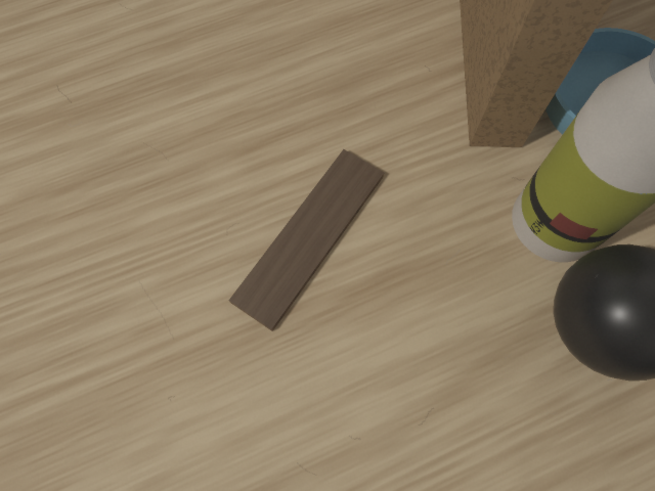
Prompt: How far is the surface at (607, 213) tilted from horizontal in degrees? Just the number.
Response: 90

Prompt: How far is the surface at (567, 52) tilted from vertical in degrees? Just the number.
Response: 0

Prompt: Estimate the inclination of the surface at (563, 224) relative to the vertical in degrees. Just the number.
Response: 0

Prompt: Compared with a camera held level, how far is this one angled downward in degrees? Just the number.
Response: 69

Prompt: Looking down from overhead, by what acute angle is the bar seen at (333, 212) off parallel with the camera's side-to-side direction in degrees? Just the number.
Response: 56

